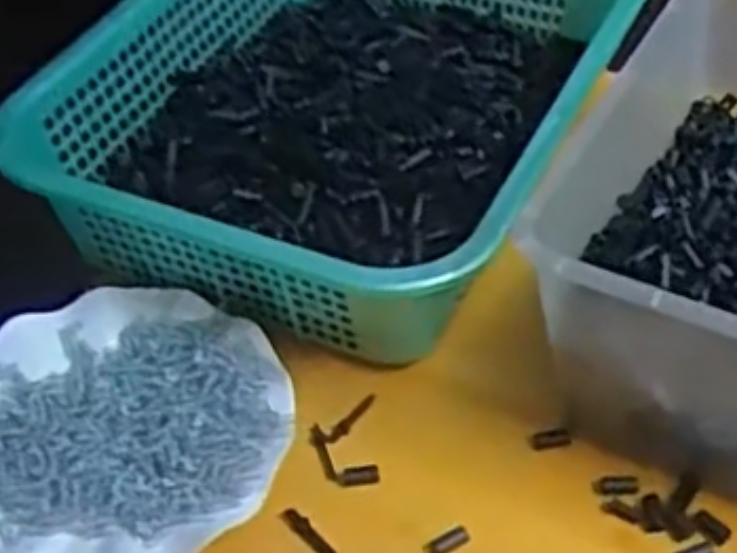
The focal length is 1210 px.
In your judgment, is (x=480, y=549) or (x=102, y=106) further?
(x=102, y=106)

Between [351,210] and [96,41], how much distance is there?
19.3 centimetres

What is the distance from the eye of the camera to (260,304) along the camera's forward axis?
65.6 cm

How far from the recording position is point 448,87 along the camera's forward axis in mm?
770

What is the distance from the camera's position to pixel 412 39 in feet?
2.68

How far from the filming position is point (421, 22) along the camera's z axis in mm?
845

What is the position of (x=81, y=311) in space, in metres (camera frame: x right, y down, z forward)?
(-0.158, 0.019, 0.673)

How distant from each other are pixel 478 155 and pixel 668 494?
219 millimetres

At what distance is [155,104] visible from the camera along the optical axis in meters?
0.77

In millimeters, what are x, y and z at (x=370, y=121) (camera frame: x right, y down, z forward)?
(1, -89, 686)

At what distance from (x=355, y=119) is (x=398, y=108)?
0.06 m

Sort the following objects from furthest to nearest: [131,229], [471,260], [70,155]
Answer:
[70,155]
[131,229]
[471,260]

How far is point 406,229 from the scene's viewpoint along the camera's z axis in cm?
65.9

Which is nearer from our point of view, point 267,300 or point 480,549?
point 480,549

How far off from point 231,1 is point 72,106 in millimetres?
154

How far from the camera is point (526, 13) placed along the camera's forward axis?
2.796 feet

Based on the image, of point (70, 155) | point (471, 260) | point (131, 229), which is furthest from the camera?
point (70, 155)

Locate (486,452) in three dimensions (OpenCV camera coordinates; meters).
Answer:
(0.061, 0.091, 0.622)

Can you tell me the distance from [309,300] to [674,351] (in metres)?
0.18

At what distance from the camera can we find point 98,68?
71.8 centimetres

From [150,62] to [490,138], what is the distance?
221 mm

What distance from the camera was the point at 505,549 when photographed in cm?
57.9

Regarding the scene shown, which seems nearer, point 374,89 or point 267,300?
point 267,300
